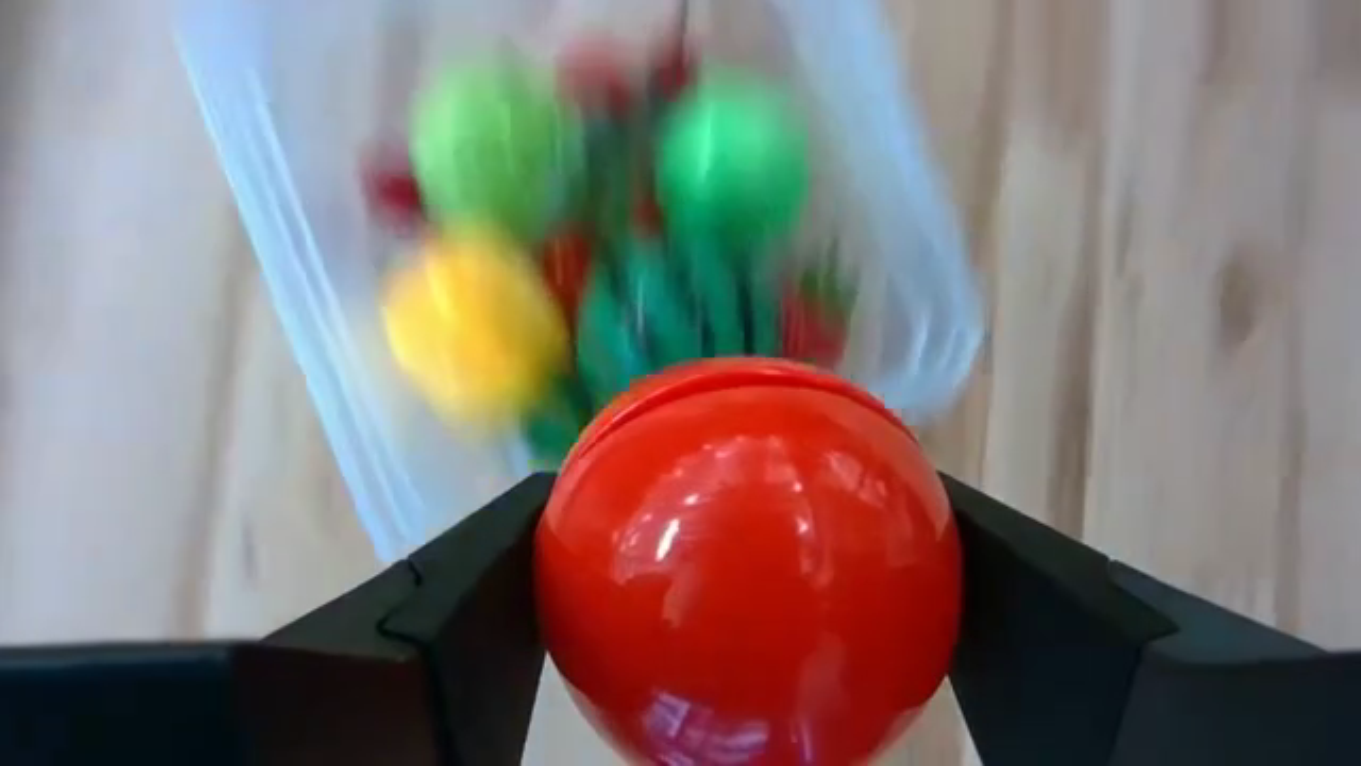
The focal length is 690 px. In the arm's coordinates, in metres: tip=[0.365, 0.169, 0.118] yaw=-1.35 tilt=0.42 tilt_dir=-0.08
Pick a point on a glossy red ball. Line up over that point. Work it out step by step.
Glossy red ball: at (743, 558)
Where the gripper would land: (749, 509)
Gap right in the image: about -0.009 m
Gap up in the image: about 0.000 m
Image right, in the arm's axes = (cos(yaw), sin(yaw)) = (cos(-1.35), sin(-1.35)) = (0.219, -0.976)
Image up, in the arm's axes = (-sin(yaw), cos(yaw)) = (0.976, 0.219)
Move = gap right * image right + gap up * image up = -0.009 * (0.219, -0.976) + 0.000 * (0.976, 0.219) = (-0.002, 0.009) m
Target = tip + move = (0.365, 0.169) + (-0.002, 0.009) = (0.363, 0.178) m
Distance to move = sqrt((-0.002)^2 + 0.009^2) = 0.009 m
Lined up before the move (within 0.02 m)? 0.009 < 0.02, so yes
